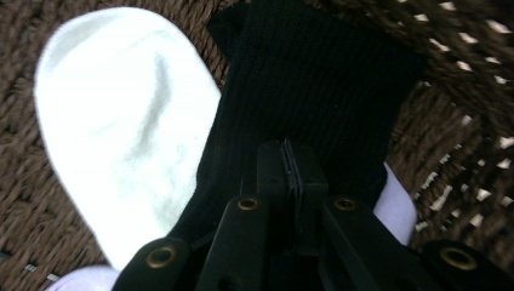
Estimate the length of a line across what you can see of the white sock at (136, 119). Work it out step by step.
Real size ≈ 8.1 cm
Edges: (55, 169), (210, 74)
Size in the image = √((210 - 55)² + (169 - 74)²) = 182 px
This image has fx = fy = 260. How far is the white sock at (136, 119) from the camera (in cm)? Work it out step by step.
Depth = focal length · real size / size in the image = 260 · 8.1 / 182 = 11.6 cm
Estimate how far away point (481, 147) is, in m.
0.127
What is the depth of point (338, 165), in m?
0.095
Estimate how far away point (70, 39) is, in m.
0.108
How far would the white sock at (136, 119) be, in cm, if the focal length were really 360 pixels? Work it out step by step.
Depth = focal length · real size / size in the image = 360 · 8.1 / 182 = 16.0 cm
